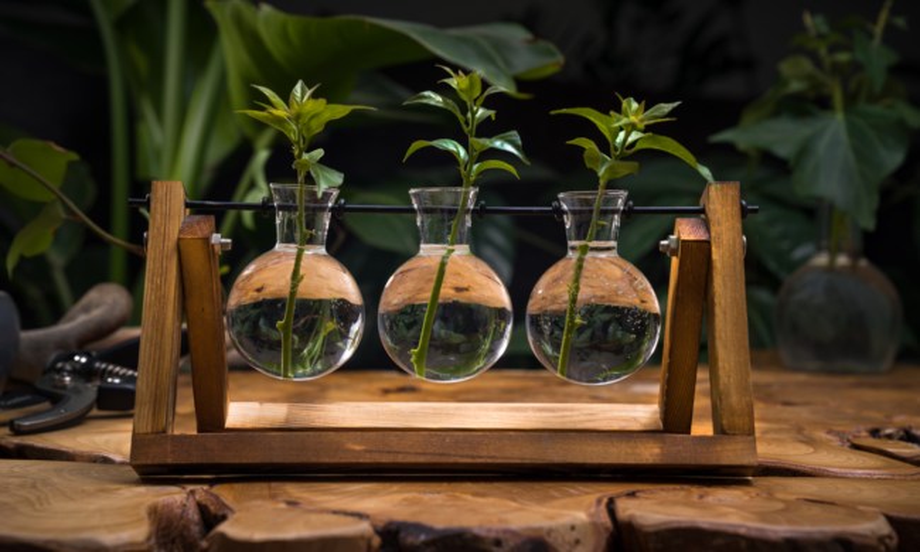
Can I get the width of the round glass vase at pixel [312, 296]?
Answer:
~6.1 centimeters
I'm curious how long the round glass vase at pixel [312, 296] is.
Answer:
~9.0 centimeters
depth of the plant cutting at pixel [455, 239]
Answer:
~76.3 centimeters
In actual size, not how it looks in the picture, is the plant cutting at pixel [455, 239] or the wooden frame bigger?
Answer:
the wooden frame
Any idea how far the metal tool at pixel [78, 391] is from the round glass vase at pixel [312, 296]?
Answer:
~26.2 centimeters
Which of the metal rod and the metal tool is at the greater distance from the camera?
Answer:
the metal tool
